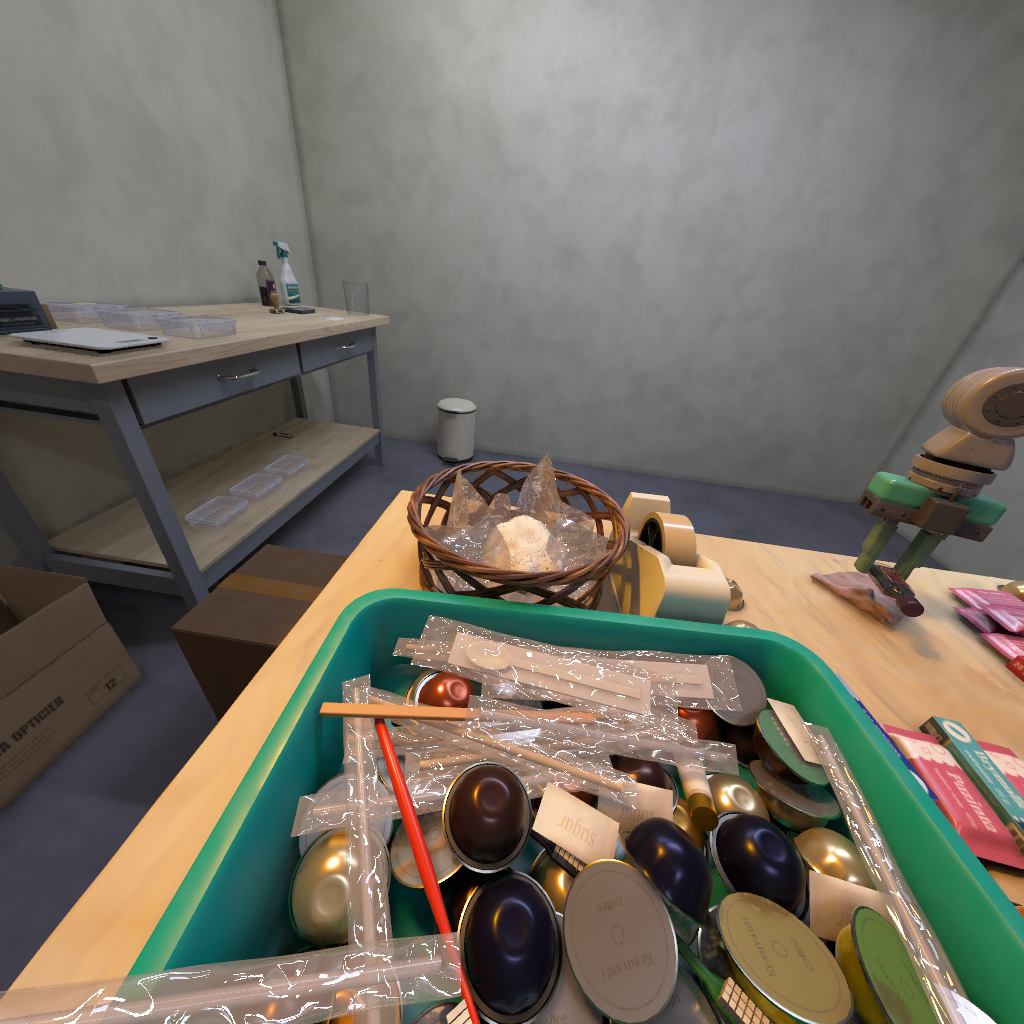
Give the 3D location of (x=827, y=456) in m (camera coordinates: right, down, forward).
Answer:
(2.107, -0.371, 2.530)

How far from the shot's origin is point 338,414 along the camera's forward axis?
2761mm

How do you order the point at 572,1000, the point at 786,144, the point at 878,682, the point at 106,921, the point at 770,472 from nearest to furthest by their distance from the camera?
the point at 572,1000, the point at 106,921, the point at 878,682, the point at 786,144, the point at 770,472

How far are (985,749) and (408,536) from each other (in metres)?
0.652

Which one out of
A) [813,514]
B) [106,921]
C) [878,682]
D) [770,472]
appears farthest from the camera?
[770,472]

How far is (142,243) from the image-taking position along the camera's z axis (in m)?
1.355

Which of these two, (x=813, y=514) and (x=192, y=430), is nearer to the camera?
(x=192, y=430)

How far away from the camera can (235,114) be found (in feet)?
5.380

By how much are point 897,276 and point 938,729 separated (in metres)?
2.756

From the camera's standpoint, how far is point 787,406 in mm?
2400

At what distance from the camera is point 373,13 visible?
5.722ft

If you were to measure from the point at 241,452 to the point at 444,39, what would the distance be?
214.8cm

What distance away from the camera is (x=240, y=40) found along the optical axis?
161.2 cm

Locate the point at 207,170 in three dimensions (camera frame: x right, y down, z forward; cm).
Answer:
(-124.8, -140.0, 155.3)

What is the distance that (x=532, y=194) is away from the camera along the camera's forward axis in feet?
6.593

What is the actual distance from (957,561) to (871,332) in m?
1.331

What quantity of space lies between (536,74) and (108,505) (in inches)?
102.75

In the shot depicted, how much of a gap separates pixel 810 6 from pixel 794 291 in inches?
42.64

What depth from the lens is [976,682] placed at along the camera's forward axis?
1.420 feet

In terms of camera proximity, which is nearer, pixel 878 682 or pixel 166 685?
pixel 878 682

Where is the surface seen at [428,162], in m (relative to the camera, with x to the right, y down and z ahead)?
(-0.439, -1.836, 1.990)

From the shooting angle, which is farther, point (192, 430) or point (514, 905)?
point (192, 430)

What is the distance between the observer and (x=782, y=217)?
1946 millimetres
